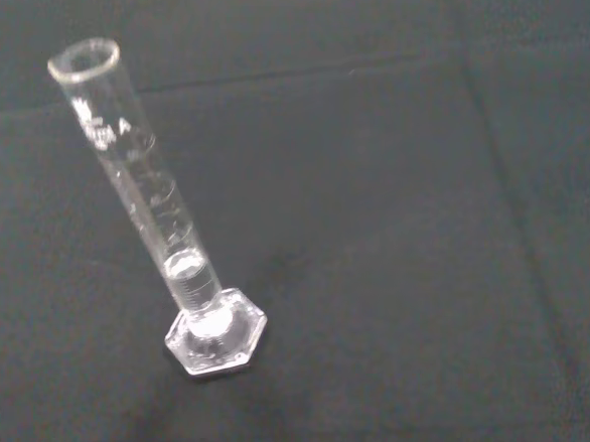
Which sits further from the lens, the tube at column 145, row 184 or the spot at column 191, row 79?

the spot at column 191, row 79

Between the spot at column 537, row 180 and the tube at column 145, row 184, what's the distance?

about 277mm

Depth reading at the spot at column 332, row 85?

about 544mm

Depth to the spot at column 537, row 180, please.

about 426mm

Measure the spot at column 332, row 85 to the spot at column 331, row 315, straight line.

about 246mm

The spot at column 477, row 54 vs the spot at column 331, row 315: how much deeper into the scene is the first?

about 165mm

